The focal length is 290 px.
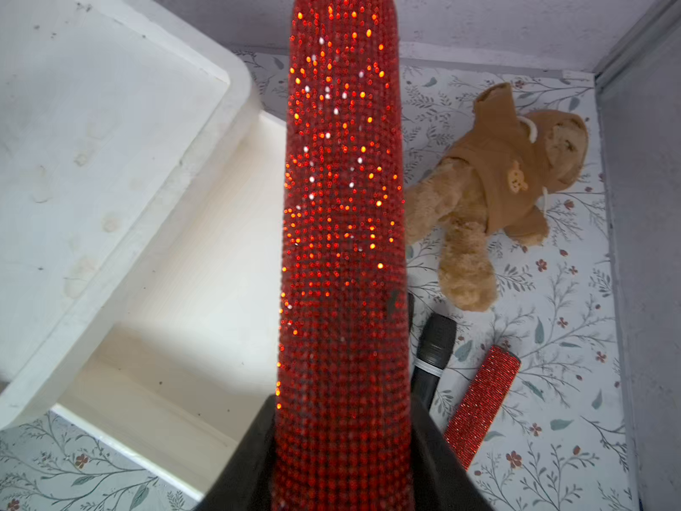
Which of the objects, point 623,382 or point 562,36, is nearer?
point 623,382

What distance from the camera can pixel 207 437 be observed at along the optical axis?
0.236m

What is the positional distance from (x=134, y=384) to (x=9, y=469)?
35.0 centimetres

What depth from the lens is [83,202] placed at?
20.2 cm

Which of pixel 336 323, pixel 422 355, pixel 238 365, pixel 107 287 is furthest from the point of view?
pixel 422 355

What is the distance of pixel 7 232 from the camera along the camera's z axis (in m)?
0.199

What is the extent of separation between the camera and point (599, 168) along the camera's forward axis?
1.479 feet

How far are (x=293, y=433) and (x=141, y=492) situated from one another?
469 mm

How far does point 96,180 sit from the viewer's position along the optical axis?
205mm

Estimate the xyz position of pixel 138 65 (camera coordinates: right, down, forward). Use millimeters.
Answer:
(-160, -140, 225)

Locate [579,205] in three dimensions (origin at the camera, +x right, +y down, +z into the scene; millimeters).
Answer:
(373, -73, 440)

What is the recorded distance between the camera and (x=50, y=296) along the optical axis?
0.618 feet

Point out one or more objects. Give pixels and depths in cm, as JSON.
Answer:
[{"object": "bear", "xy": [490, 195], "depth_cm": 35.9}, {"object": "black microphone", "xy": [432, 349], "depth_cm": 36.7}, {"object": "lifted red microphone", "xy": [342, 265], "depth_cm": 7.4}]

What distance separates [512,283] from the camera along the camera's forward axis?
16.58 inches

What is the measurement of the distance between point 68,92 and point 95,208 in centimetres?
10.0

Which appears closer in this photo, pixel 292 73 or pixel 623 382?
pixel 292 73

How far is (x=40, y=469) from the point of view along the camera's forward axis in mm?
390

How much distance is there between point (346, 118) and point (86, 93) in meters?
0.258
